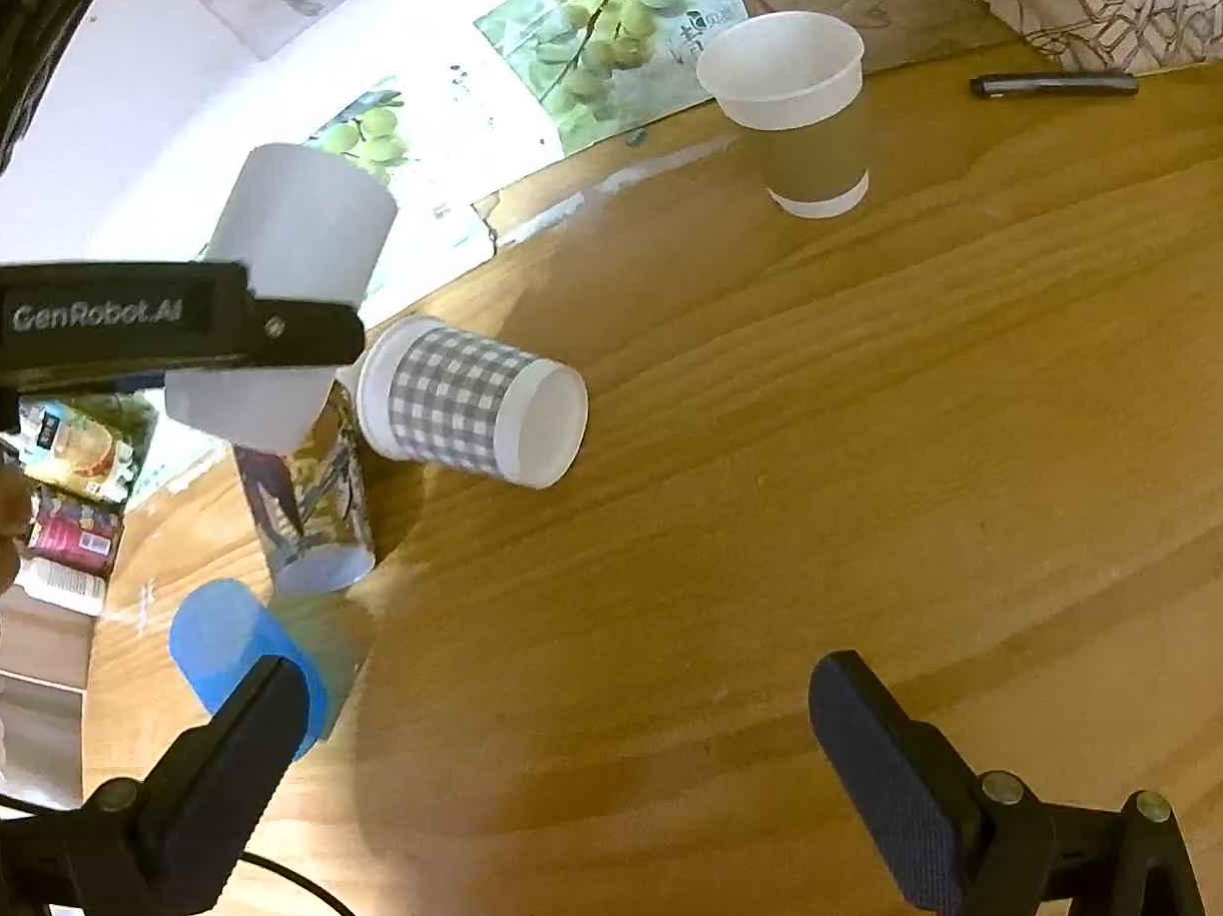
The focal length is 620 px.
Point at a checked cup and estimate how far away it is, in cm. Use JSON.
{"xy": [468, 406], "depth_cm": 24.3}
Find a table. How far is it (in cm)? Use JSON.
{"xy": [853, 527], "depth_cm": 20.7}
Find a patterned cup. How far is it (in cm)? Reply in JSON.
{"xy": [313, 512], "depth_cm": 28.0}
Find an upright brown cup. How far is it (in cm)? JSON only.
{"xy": [798, 111], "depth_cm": 19.5}
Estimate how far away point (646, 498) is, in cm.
25.3
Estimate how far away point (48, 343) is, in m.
0.08
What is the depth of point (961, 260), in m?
0.21
